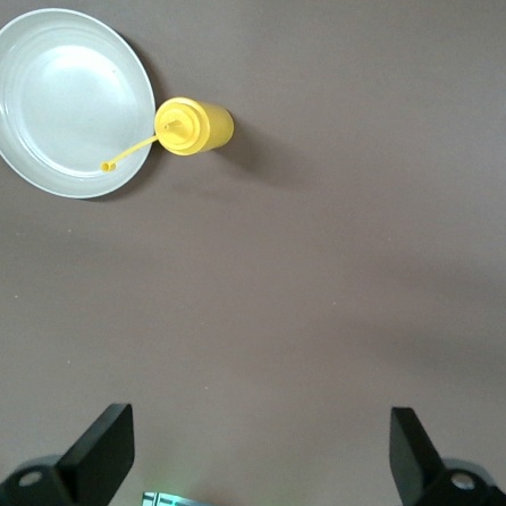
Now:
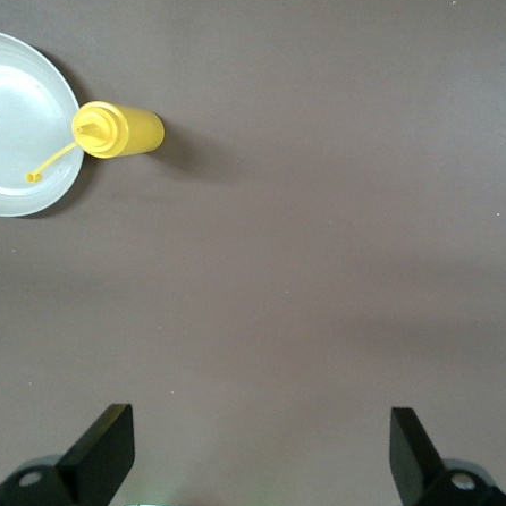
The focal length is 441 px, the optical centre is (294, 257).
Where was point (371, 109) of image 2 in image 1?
[447, 129]
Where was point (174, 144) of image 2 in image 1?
[241, 143]
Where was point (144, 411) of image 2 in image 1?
[173, 402]
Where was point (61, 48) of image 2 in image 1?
[142, 34]
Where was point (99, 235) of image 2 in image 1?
[154, 225]
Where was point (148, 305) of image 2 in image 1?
[193, 300]
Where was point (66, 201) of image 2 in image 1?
[127, 188]
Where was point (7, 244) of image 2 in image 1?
[63, 223]
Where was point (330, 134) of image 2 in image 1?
[401, 150]
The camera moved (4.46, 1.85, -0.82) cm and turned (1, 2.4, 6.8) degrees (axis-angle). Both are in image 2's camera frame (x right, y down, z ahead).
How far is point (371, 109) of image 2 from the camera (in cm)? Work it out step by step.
Match in image 1: (447, 129)
Lens distortion: small
Corrected for the turn = (447, 129) rotated by (-1, -2.4, -6.8) degrees = (411, 123)
Disparity in x = 411 − 371 = 40 px
Pixels from centre = 411 − 294 = 117 px
Depth = (focal length × move right − pixels from centre × move ahead) / disparity = (441 × 4.46 − 117 × (-0.82)) / 40 = (1966.86 − (-95.94)) / 40 = 2062.8 / 40 = 51.6 cm
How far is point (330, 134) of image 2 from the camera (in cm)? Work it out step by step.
Match in image 1: (401, 150)
Lens distortion: small
Corrected for the turn = (401, 150) rotated by (-1, -2.4, -6.8) degrees = (369, 148)
Disparity in x = 369 − 330 = 39 px
Pixels from centre = 369 − 294 = 75 px
Depth = (focal length × move right − pixels from centre × move ahead) / disparity = (441 × 4.46 − 75 × (-0.82)) / 39 = (1966.86 − (-61.5)) / 39 = 2028.36 / 39 = 52.0 cm
